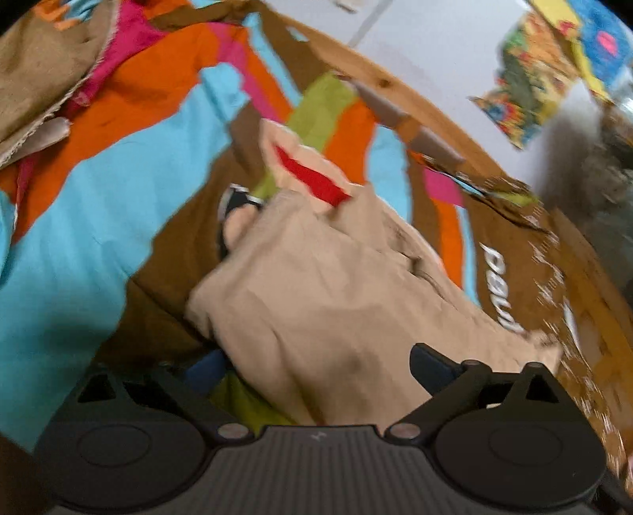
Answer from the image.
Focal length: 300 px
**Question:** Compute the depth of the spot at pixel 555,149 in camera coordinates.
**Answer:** Approx. 62.0cm

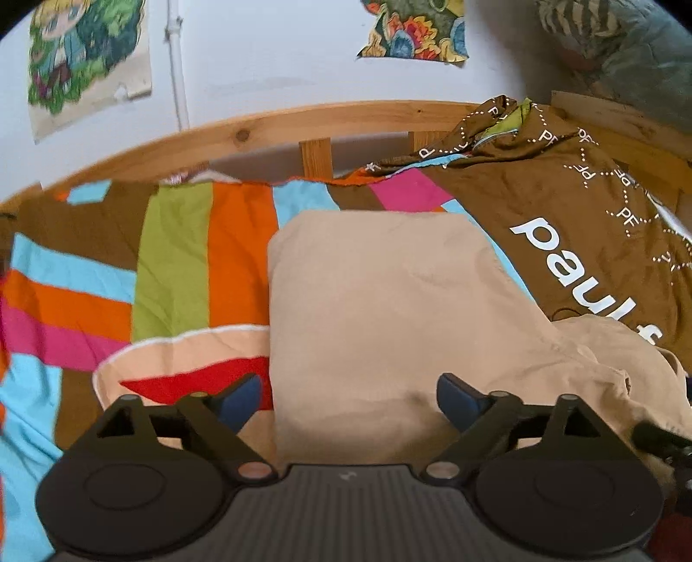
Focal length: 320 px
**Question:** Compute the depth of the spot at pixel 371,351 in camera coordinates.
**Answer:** Approx. 18.1cm

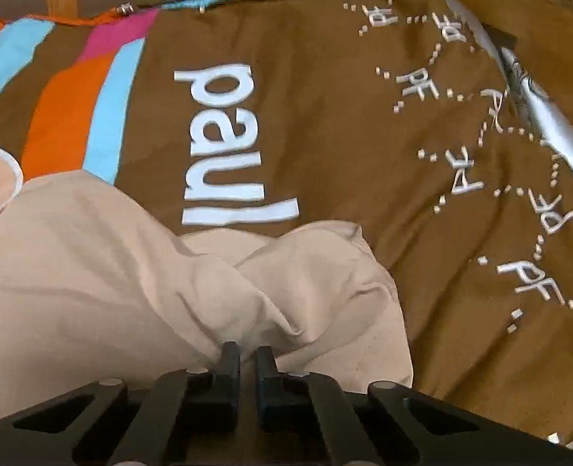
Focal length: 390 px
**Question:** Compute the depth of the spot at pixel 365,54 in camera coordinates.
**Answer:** Approx. 30.9cm

